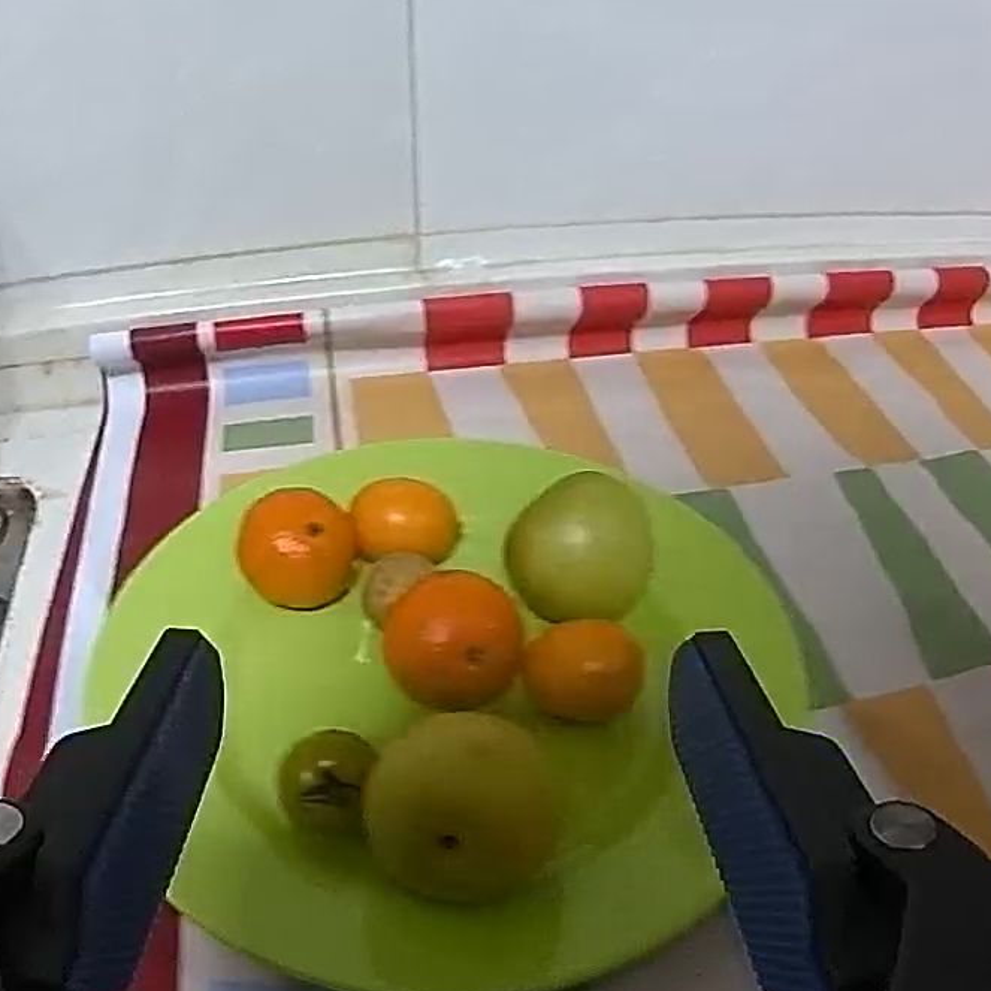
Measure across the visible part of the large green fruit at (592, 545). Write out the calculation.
Real size ≈ 4.8 cm
Endpoints: (504, 551), (653, 541)
Size in pixels = √((653 − 504)² + (551 − 541)²) = 149 px
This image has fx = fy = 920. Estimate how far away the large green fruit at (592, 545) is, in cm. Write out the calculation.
Distance = focal length × real size / size in pixels = 920 × 4.8 / 149 = 29.6 cm
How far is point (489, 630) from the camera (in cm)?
25.8
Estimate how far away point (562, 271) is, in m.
0.436
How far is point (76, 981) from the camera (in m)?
0.061
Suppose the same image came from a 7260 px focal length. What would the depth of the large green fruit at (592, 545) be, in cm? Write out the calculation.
Distance = focal length × real size / size in pixels = 7260 × 4.8 / 149 = 233.9 cm
